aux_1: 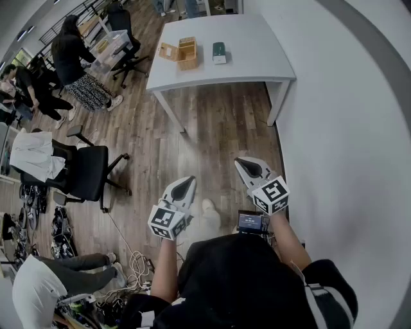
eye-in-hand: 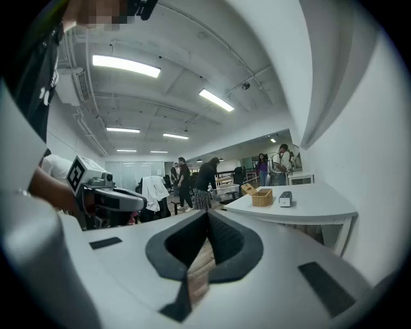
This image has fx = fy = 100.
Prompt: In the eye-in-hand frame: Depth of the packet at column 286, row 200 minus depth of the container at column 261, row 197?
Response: -0.15 m

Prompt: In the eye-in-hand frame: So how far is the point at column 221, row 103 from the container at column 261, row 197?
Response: 2.55 m

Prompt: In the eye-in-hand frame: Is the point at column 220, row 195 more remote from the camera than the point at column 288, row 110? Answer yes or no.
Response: no

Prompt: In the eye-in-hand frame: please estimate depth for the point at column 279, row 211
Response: 0.56 m

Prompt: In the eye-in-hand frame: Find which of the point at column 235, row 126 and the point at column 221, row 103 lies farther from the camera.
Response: the point at column 235, row 126

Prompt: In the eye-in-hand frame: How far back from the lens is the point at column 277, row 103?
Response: 2.63 m

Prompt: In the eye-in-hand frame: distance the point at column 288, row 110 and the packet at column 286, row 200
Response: 3.43 m

